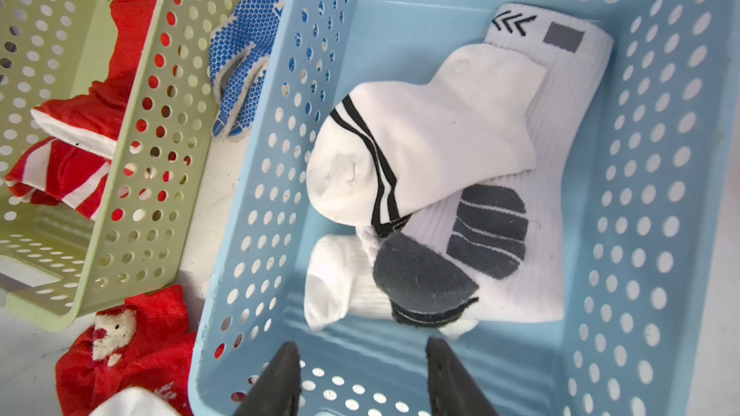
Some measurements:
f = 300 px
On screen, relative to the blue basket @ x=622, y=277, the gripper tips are lower.
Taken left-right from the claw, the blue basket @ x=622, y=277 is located 133 millimeters to the right.
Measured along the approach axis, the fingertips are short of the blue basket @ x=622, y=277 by 56 millimeters.
